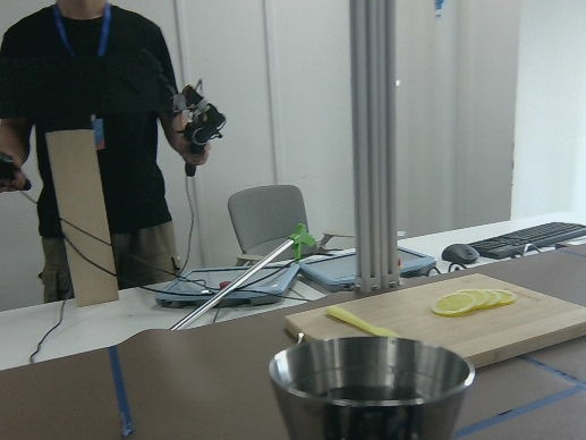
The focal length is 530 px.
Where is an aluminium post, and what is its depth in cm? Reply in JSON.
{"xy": [374, 136], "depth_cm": 74.8}
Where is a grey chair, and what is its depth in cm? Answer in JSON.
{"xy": [263, 216], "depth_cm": 238.1}
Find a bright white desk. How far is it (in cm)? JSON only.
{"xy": [32, 336], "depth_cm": 105.5}
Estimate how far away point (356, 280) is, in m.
0.820
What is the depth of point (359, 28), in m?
0.701
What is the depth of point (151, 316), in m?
1.117
